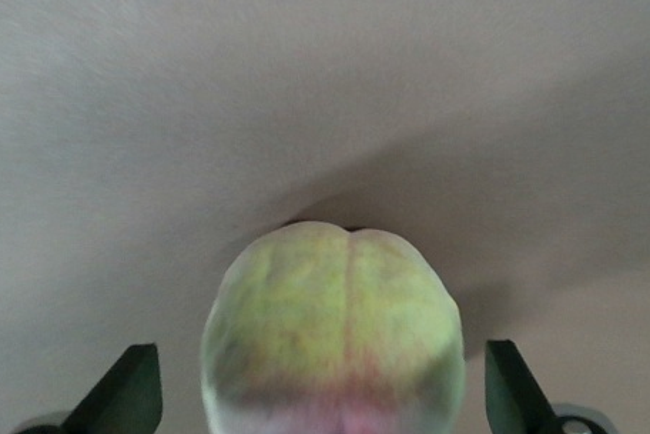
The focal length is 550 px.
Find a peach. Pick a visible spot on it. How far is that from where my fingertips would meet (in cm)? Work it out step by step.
Where the fingertips would meet: at (323, 351), depth ≈ 16.4 cm
Peach: at (332, 347), depth ≈ 12.9 cm
Ahead = object depth − fingertip depth = 12.9 − 16.4 = -3.5 cm
Right of the fingertips ≈ 0.5 cm
Down from the fingertips ≈ -1.4 cm
Total distance = √(ahead² + right² + down²) = √((-3.5)² + 0.5² + (-1.4)²) = 3.8 cm
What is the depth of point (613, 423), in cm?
20.2
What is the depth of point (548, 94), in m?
0.163
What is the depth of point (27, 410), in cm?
20.8
